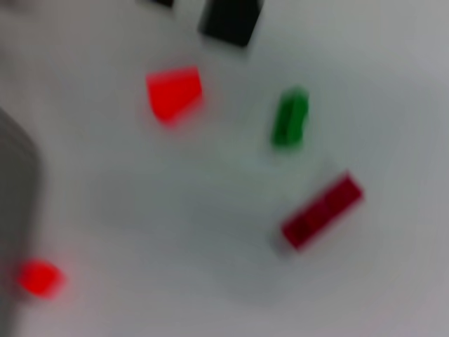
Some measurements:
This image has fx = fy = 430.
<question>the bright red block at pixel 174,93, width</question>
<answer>roughly 3.2 centimeters</answer>
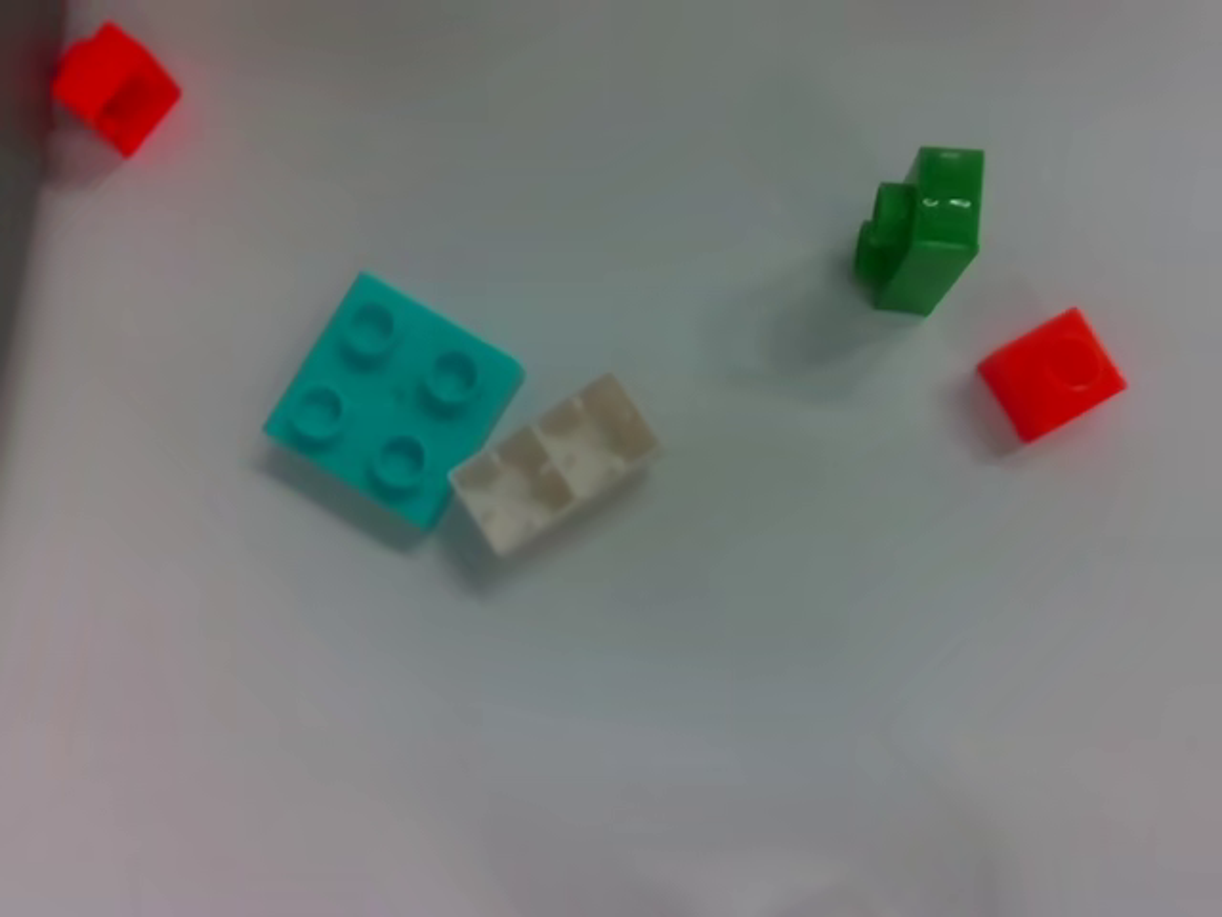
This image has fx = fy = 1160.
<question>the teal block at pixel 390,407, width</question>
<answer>roughly 3.1 centimeters</answer>
